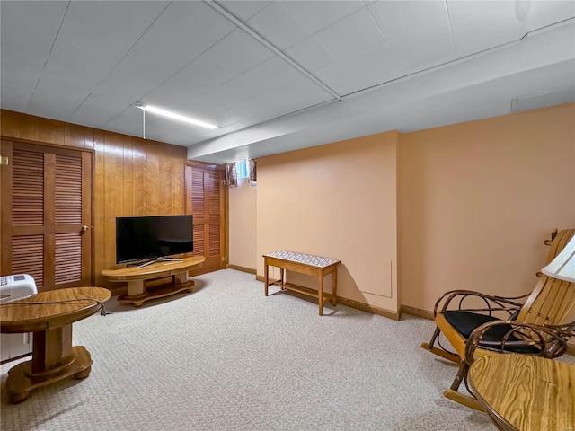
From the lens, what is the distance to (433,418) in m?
1.59

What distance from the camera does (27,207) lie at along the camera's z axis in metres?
3.11

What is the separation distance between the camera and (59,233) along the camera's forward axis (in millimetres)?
3338

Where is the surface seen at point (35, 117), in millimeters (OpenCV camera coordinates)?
(-3294, -1286, 3146)

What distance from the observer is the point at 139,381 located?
76.7 inches

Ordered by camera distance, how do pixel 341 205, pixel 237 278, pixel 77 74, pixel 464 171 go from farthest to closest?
pixel 237 278 > pixel 341 205 > pixel 464 171 > pixel 77 74

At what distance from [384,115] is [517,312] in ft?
7.16

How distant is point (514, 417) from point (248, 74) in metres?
2.64

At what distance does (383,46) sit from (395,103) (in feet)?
2.07

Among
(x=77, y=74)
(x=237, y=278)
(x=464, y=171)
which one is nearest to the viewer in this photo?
(x=77, y=74)

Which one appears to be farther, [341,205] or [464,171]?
[341,205]

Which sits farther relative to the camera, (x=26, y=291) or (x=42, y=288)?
(x=42, y=288)

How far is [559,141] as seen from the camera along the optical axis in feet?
7.46

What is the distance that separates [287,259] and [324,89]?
2.28 m

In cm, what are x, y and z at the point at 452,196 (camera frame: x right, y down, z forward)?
(194, -23, 283)

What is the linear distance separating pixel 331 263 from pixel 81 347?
2.83m

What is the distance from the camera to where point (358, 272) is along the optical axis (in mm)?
3338

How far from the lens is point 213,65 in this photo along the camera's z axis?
2061 mm

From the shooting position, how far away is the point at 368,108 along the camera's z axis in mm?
2480

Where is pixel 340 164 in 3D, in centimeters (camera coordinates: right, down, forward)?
(77, -73, 348)

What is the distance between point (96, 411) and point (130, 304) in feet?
6.76

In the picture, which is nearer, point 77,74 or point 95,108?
point 77,74

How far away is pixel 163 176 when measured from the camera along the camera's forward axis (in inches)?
173
